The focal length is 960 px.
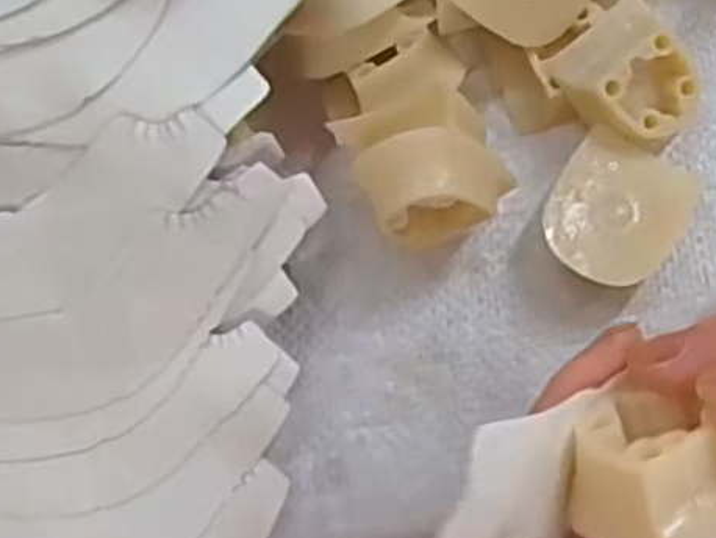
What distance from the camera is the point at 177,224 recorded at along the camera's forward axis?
263mm

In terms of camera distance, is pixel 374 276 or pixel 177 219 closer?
pixel 177 219

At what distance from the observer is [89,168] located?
0.856ft

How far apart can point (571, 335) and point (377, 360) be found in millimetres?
60

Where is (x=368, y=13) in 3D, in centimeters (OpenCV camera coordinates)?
(0.3, -7.7, 28.2)

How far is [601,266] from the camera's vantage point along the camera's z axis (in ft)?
0.91

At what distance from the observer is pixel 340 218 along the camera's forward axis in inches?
12.22

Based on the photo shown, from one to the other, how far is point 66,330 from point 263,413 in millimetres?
59

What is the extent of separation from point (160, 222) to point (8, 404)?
0.07 meters

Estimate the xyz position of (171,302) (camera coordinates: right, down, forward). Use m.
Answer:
(-0.050, 0.008, 0.275)

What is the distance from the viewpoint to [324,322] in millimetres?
304

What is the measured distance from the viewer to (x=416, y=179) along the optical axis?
271mm

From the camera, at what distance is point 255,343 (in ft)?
0.93

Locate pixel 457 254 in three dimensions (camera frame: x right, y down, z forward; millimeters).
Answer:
(32, -5, 305)

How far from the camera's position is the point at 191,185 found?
0.26 meters

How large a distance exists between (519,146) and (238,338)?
10.8 centimetres

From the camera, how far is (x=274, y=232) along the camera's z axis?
0.28m

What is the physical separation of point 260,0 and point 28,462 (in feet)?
0.48

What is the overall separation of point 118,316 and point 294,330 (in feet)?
0.18
